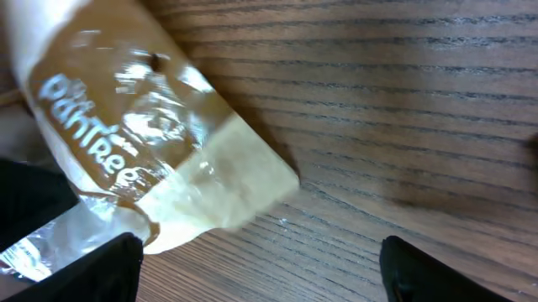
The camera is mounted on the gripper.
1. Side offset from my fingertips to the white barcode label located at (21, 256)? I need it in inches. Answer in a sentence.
The side-to-side move that centers the gripper on the white barcode label located at (21, 256) is 6.2 in to the left.
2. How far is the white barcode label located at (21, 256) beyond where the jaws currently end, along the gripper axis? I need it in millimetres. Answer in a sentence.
The gripper's remaining advance to be level with the white barcode label located at (21, 256) is 56 mm.
